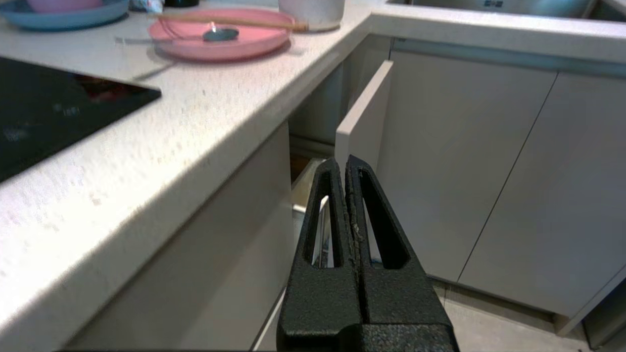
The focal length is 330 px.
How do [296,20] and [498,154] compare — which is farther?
[498,154]

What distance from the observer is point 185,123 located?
0.287 metres

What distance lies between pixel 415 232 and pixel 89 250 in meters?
0.919

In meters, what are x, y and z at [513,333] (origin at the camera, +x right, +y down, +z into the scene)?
(0.621, 0.490, 1.007)

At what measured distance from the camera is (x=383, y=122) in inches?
29.74

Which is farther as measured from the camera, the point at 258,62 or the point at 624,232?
the point at 624,232

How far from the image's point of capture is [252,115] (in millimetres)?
308

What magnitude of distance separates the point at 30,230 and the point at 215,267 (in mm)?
204

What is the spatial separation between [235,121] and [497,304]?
1149mm

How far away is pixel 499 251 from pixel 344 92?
2.044ft

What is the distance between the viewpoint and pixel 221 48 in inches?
15.75

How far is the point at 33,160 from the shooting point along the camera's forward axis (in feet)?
0.761

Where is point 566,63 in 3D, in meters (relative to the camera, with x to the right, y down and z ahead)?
(0.459, -0.204, 0.599)

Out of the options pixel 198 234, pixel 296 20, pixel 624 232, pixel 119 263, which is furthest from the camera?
pixel 624 232

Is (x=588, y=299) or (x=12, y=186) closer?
(x=12, y=186)

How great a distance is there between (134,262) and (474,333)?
1.111 metres

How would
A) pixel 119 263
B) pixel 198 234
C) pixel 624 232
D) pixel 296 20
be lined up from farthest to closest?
pixel 624 232 → pixel 296 20 → pixel 198 234 → pixel 119 263

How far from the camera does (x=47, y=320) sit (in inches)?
6.27

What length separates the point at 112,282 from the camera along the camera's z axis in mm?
192

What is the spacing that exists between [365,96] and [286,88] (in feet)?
0.690

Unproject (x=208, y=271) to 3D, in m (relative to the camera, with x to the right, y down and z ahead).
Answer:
(-0.115, 0.105, 0.355)

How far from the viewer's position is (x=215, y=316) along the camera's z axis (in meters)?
0.395

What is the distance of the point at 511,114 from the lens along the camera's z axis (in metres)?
0.687
